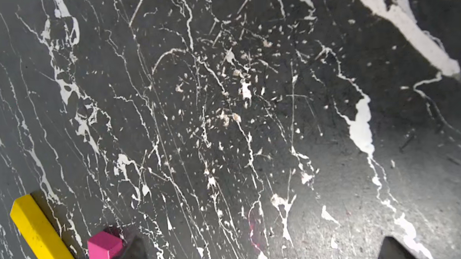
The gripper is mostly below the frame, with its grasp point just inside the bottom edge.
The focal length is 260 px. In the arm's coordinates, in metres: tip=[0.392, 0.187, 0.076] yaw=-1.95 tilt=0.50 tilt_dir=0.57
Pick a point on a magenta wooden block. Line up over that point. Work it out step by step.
Magenta wooden block: pixel (105, 245)
Spot straight below the gripper: (310, 175)
Offset right in the image ≈ -0.177 m
Offset up in the image ≈ -0.091 m
Image right, in the arm's axes = (cos(yaw), sin(yaw)) = (cos(-1.95), sin(-1.95)) = (-0.370, -0.929)
Image up, in the arm's axes = (-sin(yaw), cos(yaw)) = (0.929, -0.370)
Move = offset right · image right + offset up · image up = -0.177 · (-0.370, -0.929) + (-0.091) · (0.929, -0.370) = (-0.019, 0.198) m
New position = tip + move = (0.392, 0.187) + (-0.019, 0.198) = (0.373, 0.385) m
Distance to move = √((-0.019)² + 0.198²) = 0.199 m
Lined up already (within 0.02 m)? 0.199 ≥ 0.02, so no
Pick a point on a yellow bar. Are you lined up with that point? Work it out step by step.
Yellow bar: pixel (51, 251)
Spot straight below the gripper: (310, 175)
Offset right in the image ≈ -0.264 m
Offset up in the image ≈ -0.124 m
Image right, in the arm's axes = (cos(yaw), sin(yaw)) = (cos(-1.95), sin(-1.95)) = (-0.370, -0.929)
Image up, in the arm's axes = (-sin(yaw), cos(yaw)) = (0.929, -0.370)
Move = offset right · image right + offset up · image up = -0.264 · (-0.370, -0.929) + (-0.124) · (0.929, -0.370) = (-0.018, 0.291) m
New position = tip + move = (0.392, 0.187) + (-0.018, 0.291) = (0.374, 0.478) m
Distance to move = √((-0.018)² + 0.291²) = 0.292 m
Lined up (within 0.02 m)? 0.292 ≥ 0.02, so no
